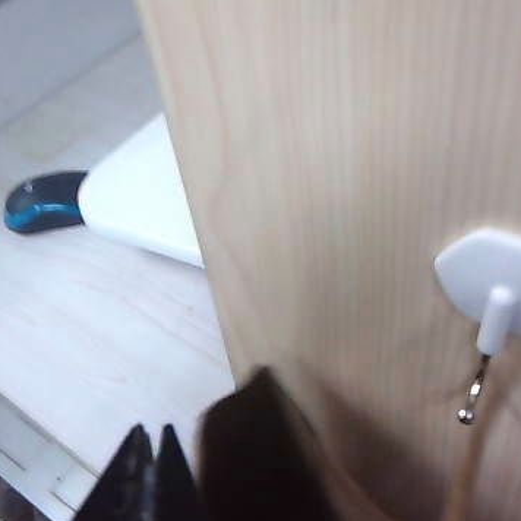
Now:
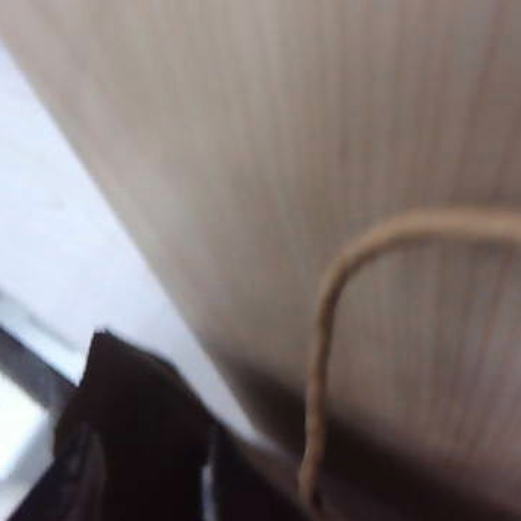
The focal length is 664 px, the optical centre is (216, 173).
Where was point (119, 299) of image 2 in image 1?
hidden
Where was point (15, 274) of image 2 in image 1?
[84, 435]
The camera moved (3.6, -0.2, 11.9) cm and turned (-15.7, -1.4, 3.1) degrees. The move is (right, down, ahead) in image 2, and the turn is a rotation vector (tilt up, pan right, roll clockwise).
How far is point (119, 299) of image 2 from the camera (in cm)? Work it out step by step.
In image 1: hidden, so can't triangulate
Depth ~ 32.4 cm
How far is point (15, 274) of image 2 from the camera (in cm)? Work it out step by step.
In image 1: (84, 435)
Lens distortion: small
Corrected for the turn = (84, 435) rotated by (15.7, 1.4, -3.1) degrees = (118, 246)
Shift in x = 118 - 15 = 103 px
Pixels from centre = 118 - 216 = -98 px
Depth = (focal length * move right - pixels from centre * move ahead) / shift = (664 * 3.6 - (-98) * 11.9) / 103 = (2390.4 - (-1166.2)) / 103 = 3556.6 / 103 = 34.5 cm
